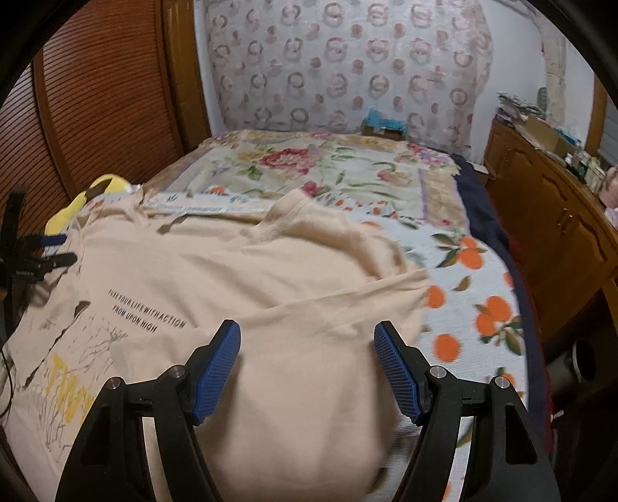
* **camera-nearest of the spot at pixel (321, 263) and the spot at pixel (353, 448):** The spot at pixel (353, 448)
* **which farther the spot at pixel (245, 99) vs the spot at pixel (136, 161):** The spot at pixel (245, 99)
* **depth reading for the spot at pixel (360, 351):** 0.124 m
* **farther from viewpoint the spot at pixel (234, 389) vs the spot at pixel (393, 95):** The spot at pixel (393, 95)
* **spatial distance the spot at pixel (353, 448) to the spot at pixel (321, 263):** 0.123 m
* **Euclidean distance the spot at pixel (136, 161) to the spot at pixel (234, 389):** 1.176 m
